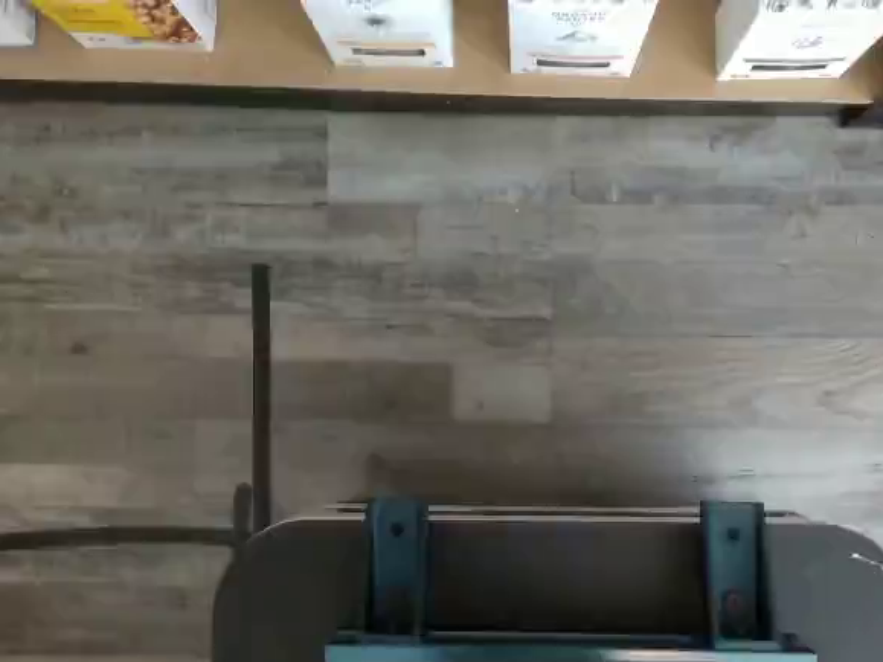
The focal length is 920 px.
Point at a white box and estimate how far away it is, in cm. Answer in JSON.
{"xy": [769, 38], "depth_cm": 80.6}
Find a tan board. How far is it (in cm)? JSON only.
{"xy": [267, 46], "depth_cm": 92.9}
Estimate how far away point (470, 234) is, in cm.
99.3
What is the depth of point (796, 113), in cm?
97.5
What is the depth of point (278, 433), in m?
0.996
